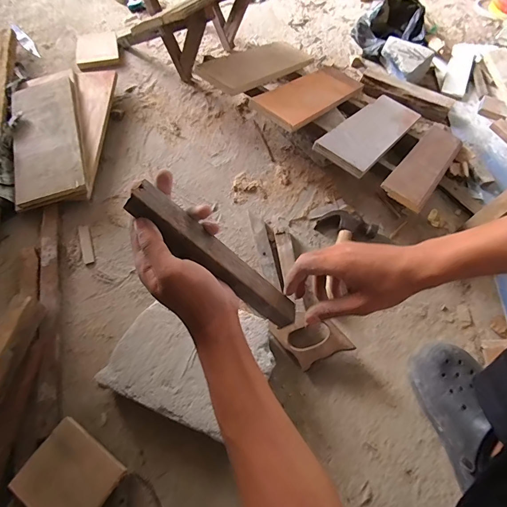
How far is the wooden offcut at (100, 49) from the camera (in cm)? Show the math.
Edges: (75, 51), (119, 51)
Actual size ≈ 12.4 cm
Size in the image = 119 − 75 = 44 px
Focal length ≈ 340 px
Depth = focal length × actual size ÷ size in the image = 340 × 12.4 ÷ 44 = 95.8 cm
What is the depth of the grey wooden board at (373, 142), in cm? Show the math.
Edges: (333, 163), (396, 101)
Actual size ≈ 19.4 cm
Size in the image = √((396 − 333)² + (163 − 101)²) = 88 px
Depth = focal length × actual size ÷ size in the image = 340 × 19.4 ÷ 88 = 75.0 cm
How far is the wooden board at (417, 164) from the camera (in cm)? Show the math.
Edges: (446, 129), (398, 203)
Actual size ≈ 19.1 cm
Size in the image = √((446 − 398)² + (203 − 129)²) = 88 px
Depth = focal length × actual size ÷ size in the image = 340 × 19.1 ÷ 88 = 73.8 cm
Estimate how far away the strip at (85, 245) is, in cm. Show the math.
Edges: (83, 225), (90, 265)
Actual size ≈ 8.3 cm
Size in the image = √((90 − 83)² + (265 − 225)²) = 41 px
Depth = focal length × actual size ÷ size in the image = 340 × 8.3 ÷ 41 = 68.8 cm
